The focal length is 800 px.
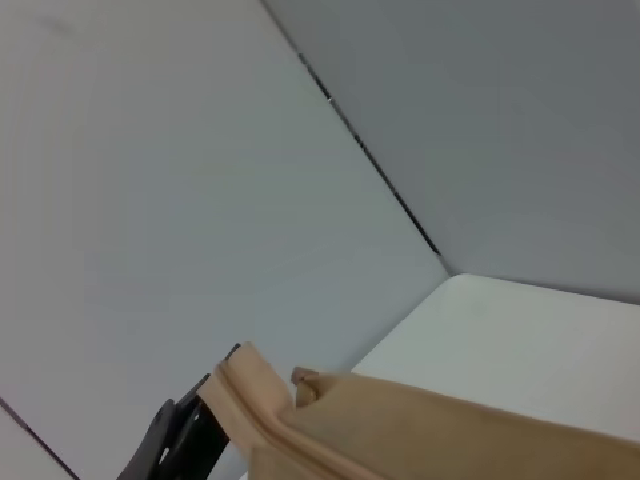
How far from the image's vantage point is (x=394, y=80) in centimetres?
66.3

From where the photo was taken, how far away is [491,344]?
68.2 cm

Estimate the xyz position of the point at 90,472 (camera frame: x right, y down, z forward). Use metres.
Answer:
(-0.209, 0.212, 0.757)

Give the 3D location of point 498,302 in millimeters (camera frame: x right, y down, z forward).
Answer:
(162, 57, 734)

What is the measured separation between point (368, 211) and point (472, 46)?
0.288m

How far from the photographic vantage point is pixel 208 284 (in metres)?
0.769

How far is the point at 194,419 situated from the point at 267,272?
42.8 centimetres

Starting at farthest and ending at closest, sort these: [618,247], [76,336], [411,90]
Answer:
[76,336] > [411,90] > [618,247]

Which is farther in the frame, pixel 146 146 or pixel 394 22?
pixel 146 146

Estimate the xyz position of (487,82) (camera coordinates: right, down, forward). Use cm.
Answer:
(11.8, -11.2, 56.4)

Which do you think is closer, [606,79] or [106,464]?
[606,79]

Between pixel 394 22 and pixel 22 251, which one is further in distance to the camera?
pixel 22 251

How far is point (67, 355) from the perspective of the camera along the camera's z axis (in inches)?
29.00

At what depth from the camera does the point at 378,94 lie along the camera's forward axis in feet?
2.297

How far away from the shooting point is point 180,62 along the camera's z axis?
741 mm

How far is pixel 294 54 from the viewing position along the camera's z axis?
0.774 m

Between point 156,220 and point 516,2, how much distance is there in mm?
397

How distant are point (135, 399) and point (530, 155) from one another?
0.423m

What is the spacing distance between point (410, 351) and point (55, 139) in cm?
37.2

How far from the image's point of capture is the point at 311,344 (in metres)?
0.806

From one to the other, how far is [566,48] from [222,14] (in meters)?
0.373

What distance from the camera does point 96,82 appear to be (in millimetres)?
719

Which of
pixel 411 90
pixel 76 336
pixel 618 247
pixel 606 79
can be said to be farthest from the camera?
pixel 76 336
